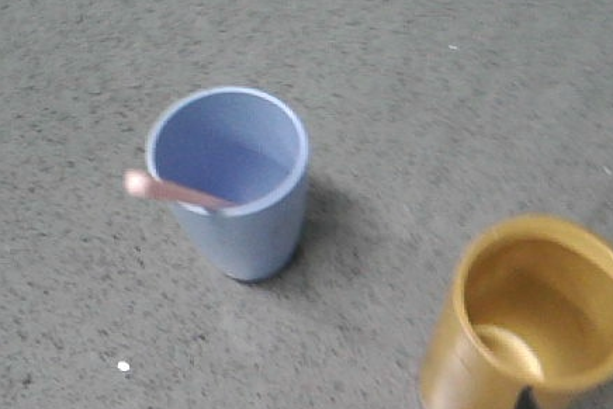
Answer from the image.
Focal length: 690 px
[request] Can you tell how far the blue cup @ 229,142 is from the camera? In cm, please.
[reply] Looks like 38.8 cm.
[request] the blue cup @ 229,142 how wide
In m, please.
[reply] Best guess: 0.075 m.
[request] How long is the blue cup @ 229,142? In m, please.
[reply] 0.108 m, roughly.
